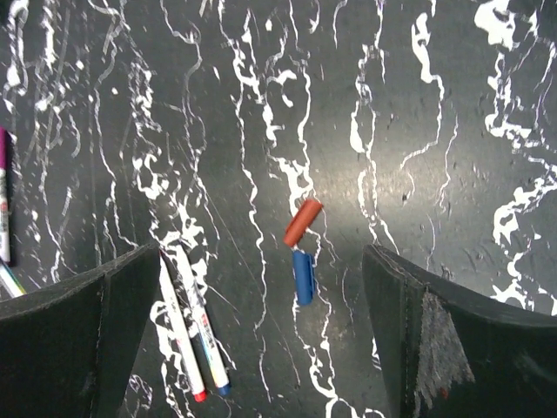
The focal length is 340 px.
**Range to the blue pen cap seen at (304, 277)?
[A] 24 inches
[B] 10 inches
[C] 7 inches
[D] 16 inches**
B

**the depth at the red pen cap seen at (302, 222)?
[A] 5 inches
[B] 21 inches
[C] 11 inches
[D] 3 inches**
C

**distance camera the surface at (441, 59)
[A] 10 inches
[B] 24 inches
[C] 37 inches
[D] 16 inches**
A

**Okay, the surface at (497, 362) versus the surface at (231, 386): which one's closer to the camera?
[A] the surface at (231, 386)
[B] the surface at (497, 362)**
B

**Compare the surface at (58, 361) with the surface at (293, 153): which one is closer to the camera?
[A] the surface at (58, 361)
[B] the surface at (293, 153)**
A

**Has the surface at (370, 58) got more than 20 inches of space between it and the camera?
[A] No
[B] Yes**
A

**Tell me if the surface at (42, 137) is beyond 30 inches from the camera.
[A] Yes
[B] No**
B

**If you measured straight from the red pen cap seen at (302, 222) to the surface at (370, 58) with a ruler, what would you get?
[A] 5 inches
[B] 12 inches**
A

